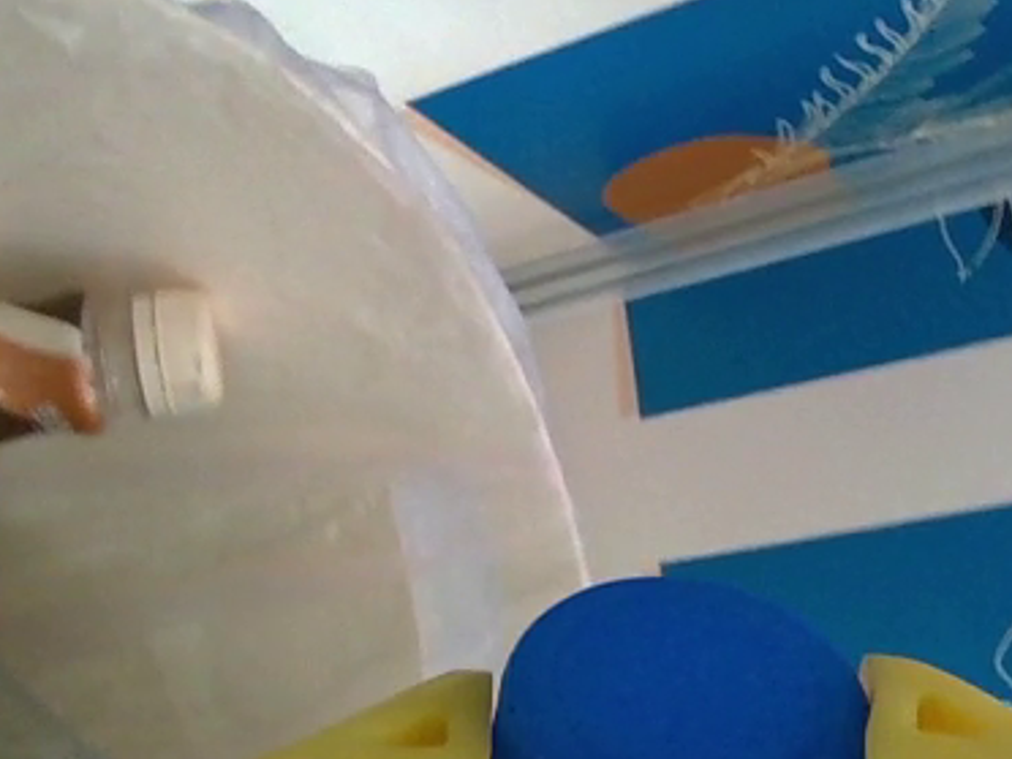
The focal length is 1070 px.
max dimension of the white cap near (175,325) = 3 cm
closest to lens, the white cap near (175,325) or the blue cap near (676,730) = the blue cap
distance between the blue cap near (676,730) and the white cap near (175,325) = 24 cm
